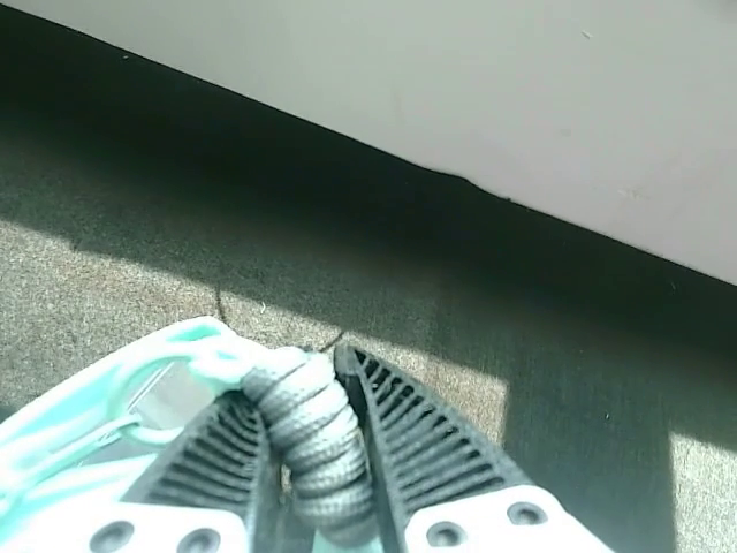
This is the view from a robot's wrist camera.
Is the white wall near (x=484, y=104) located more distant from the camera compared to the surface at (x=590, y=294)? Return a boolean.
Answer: False
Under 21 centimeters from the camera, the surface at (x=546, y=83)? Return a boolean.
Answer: False
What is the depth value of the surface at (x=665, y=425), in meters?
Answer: Approx. 0.404 meters
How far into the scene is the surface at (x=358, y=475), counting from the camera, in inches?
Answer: Approx. 4.0 inches
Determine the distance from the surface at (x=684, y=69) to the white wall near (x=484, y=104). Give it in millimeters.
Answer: Approx. 128 millimeters
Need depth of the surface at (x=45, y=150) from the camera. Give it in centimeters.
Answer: Approx. 37.2 centimeters
